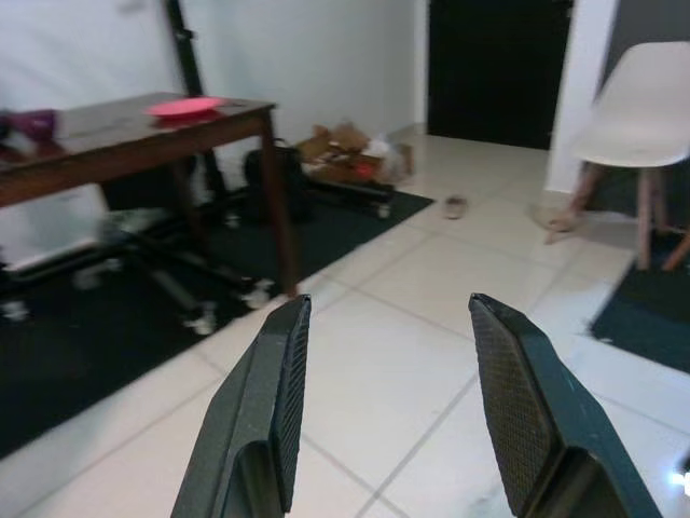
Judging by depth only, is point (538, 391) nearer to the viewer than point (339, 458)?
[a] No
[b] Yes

[b] Yes

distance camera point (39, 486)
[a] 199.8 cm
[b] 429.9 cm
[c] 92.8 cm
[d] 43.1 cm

[c] 92.8 cm

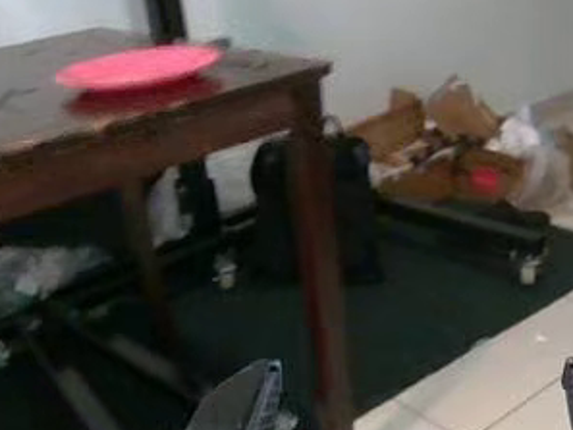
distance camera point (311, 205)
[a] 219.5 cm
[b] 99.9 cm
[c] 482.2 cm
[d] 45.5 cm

[b] 99.9 cm

